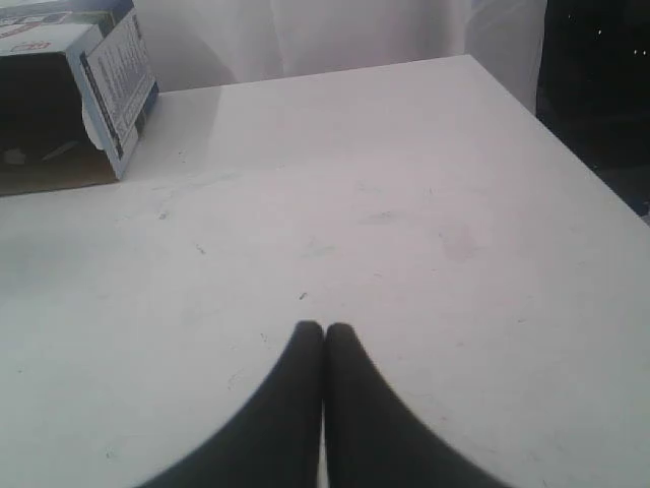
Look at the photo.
distance camera the surface at column 468, row 314
Give it in centimeters. Just the number.
Answer:
31.2
distance camera the surface at column 503, row 203
Give it in centimeters. Just the number.
Answer:
39.9
distance camera the box at column 66, row 92
Give it in centimeters. Just the number.
Answer:
44.0
distance camera the surface at column 509, row 300
Give it in centimeters. Just the number.
Answer:
31.7
distance camera the surface at column 267, row 49
Give it in centimeters. Just the number.
Answer:
69.9
